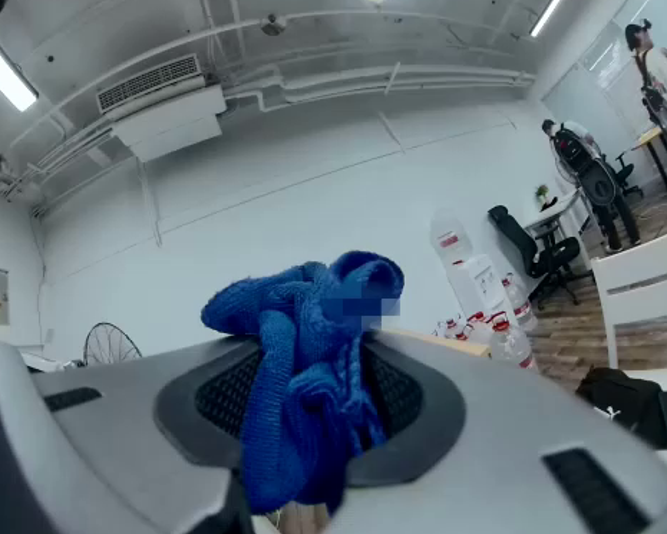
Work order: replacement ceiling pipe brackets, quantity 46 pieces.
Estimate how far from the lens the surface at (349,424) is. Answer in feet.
0.3 ft
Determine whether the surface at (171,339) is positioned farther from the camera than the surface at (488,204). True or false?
False
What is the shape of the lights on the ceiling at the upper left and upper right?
They are long, narrow and straight.
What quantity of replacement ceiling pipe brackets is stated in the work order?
46 pieces
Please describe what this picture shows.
A gripper's camera looks across a tilted white-walled room with exposed ceiling pipes, with a bunched blue cloth in front of it and two people wearing packs on their backs in the background at the right.
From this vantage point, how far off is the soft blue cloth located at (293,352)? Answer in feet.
0.3 ft
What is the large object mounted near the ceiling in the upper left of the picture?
It appears to be an air conditioning unit with a vent grille.
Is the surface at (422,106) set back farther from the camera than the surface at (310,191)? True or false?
True
